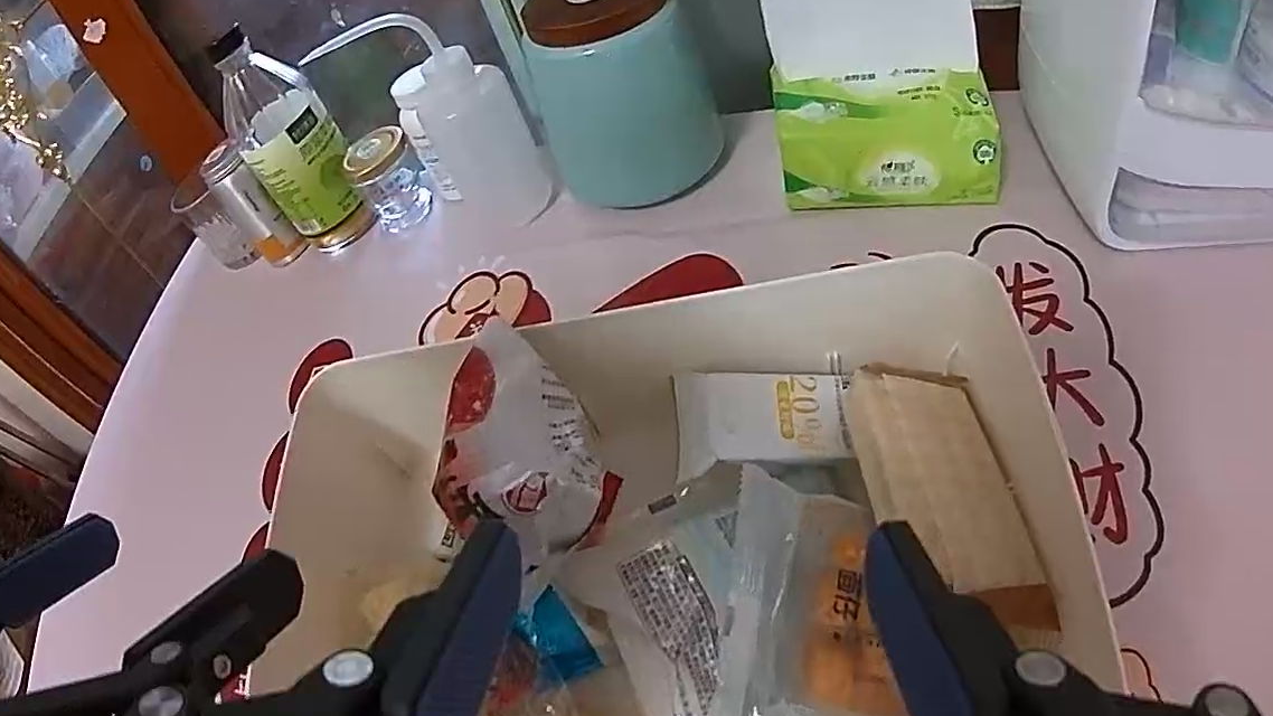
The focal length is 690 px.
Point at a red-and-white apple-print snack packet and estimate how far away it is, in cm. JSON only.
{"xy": [518, 454], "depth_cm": 22.3}
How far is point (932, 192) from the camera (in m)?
0.365
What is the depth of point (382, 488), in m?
0.321
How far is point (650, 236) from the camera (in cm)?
41.6
